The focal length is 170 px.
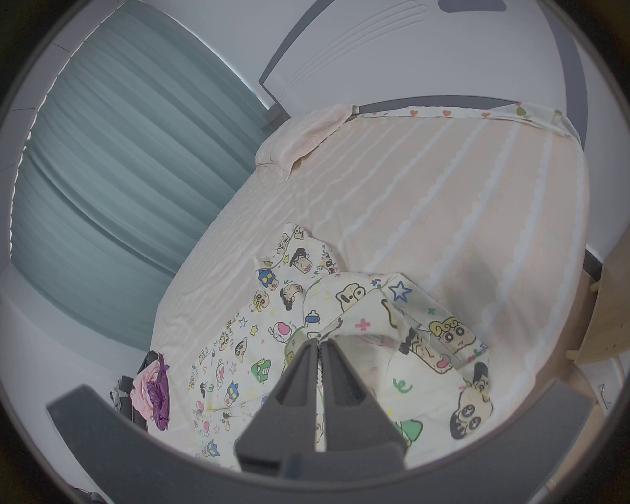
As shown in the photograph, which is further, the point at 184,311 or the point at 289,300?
the point at 184,311

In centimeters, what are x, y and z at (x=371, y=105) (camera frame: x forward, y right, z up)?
(51.1, 22.0, 56.6)

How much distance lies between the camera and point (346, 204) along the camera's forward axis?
33.3cm

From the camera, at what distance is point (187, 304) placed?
2.077ft

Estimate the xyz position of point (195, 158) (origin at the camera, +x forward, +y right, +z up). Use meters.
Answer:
(1.108, -0.979, 0.766)

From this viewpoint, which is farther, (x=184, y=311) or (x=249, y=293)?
(x=184, y=311)

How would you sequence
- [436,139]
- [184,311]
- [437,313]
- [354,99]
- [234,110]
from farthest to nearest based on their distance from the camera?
[234,110], [184,311], [354,99], [436,139], [437,313]

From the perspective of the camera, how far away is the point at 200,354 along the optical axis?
1.195 ft

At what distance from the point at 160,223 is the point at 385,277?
177.1cm

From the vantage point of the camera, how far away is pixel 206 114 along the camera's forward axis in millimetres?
979

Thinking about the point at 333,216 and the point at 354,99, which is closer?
the point at 333,216

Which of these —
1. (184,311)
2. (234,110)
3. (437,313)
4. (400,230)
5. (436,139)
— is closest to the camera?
(437,313)

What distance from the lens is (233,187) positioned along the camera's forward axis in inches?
54.61

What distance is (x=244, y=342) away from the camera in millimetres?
302

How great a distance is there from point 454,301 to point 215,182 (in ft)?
5.446

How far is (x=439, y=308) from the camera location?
0.153m

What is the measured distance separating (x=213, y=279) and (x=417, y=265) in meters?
0.628

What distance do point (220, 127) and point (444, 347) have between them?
1747 millimetres

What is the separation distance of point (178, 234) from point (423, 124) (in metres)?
1.829

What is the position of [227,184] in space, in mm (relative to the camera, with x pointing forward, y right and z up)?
(1348, -773, 605)

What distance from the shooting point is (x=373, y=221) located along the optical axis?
0.899 ft

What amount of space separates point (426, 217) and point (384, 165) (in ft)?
0.579

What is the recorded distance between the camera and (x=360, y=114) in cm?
57.9
